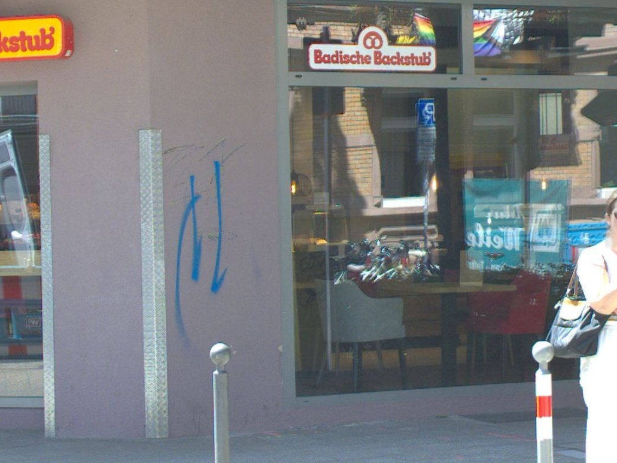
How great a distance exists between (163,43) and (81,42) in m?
0.55

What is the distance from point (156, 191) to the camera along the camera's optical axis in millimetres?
13578

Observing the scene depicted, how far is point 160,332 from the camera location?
13.6 metres

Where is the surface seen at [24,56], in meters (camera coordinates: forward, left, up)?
(13.70, 1.90, 1.16)

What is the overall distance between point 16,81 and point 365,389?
14.2ft

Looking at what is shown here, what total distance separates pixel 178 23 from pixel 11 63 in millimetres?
1174

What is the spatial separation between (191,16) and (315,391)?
14.5 ft

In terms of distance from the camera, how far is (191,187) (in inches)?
535

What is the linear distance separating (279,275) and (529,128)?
38.6 ft

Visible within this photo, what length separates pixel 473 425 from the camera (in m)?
14.1

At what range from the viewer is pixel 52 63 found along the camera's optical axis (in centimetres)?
1362

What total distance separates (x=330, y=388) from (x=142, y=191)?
2.20 m

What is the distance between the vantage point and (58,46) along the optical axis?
1365cm

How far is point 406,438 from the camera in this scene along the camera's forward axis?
13.4 metres

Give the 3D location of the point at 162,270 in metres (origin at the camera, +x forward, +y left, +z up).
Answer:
(13.51, 0.96, -0.26)

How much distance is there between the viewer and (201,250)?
44.8 feet

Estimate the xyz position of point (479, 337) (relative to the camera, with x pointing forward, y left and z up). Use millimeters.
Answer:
(18273, -1517, -938)

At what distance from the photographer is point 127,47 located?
44.8ft
